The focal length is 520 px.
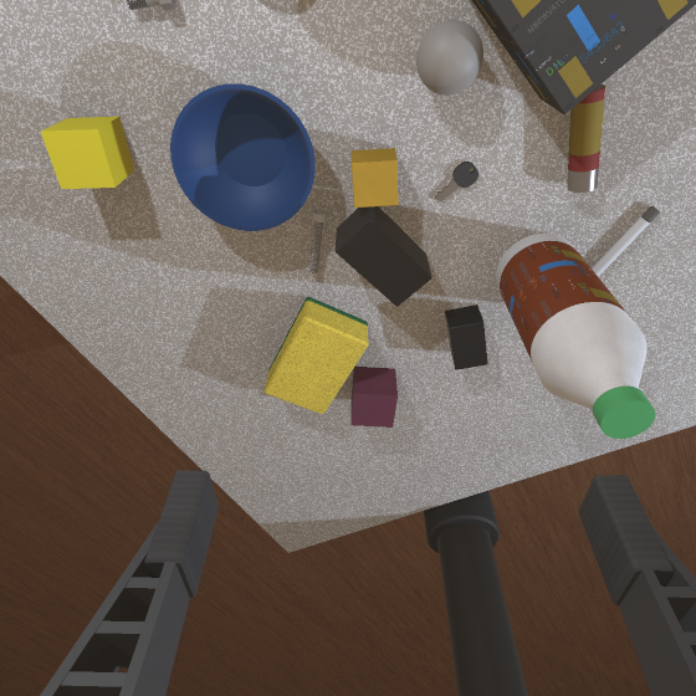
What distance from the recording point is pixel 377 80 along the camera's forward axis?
1.189 feet

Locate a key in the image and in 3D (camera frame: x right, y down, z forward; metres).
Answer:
(459, 179), at (0.086, -0.130, 0.399)

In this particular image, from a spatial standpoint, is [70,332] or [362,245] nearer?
[362,245]

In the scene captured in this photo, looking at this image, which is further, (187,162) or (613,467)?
(613,467)

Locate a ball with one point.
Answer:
(450, 57)

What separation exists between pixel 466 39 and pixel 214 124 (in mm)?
181

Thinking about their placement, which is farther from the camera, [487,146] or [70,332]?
[70,332]

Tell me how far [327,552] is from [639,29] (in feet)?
6.498

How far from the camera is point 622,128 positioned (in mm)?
379

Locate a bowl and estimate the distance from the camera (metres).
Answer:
(242,157), 0.390 metres

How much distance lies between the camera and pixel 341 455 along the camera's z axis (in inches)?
23.09

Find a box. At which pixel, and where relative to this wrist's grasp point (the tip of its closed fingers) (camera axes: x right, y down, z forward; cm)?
(383,254), offset (1.3, -10.9, 25.3)

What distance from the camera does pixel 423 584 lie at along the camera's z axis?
2.129m

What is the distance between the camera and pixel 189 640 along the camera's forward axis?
95.98 inches

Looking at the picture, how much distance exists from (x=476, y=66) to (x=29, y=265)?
0.394 meters

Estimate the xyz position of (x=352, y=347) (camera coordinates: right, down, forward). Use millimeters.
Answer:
(4, -1, 452)

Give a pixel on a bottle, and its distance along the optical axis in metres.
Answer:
(576, 332), 0.324 metres

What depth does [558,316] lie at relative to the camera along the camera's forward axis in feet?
1.116

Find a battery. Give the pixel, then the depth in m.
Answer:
[586, 142], 0.365 m

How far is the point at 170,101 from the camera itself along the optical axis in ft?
1.221

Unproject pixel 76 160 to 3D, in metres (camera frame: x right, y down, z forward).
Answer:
(-0.189, -0.130, 0.359)

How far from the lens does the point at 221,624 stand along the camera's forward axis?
234.4 cm

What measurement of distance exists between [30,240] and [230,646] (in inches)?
100.55
